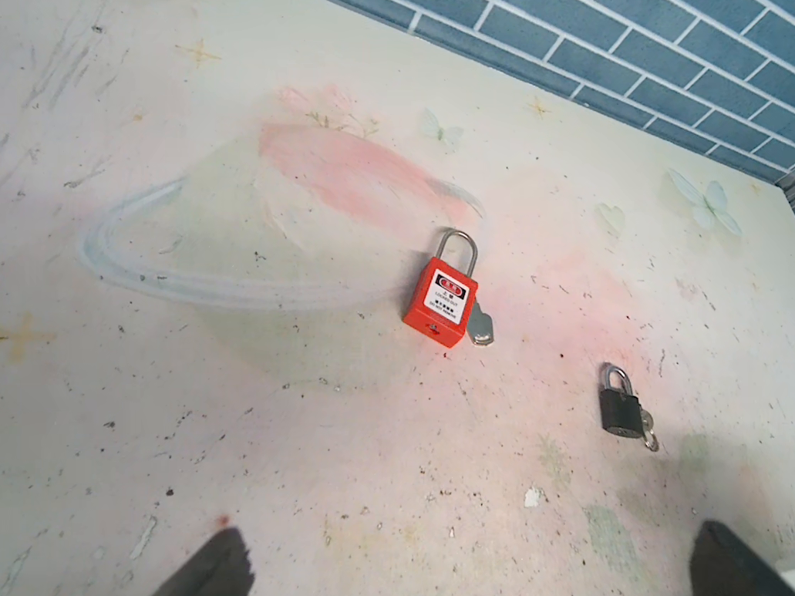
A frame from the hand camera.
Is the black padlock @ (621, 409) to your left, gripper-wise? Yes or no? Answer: No
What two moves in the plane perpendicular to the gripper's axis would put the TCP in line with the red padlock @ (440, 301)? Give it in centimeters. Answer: It's 1.3 cm left and 9.7 cm down.
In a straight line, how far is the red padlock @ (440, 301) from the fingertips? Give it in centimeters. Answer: 25.4 cm from the fingertips.
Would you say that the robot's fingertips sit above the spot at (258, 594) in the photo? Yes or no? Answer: Yes.
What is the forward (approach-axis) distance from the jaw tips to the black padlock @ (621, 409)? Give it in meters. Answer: 0.236 m.
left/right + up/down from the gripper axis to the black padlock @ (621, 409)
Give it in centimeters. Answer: Go 12.1 cm right and 18.9 cm down.
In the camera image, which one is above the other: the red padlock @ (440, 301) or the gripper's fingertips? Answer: In the camera image, the red padlock @ (440, 301) is above the gripper's fingertips.
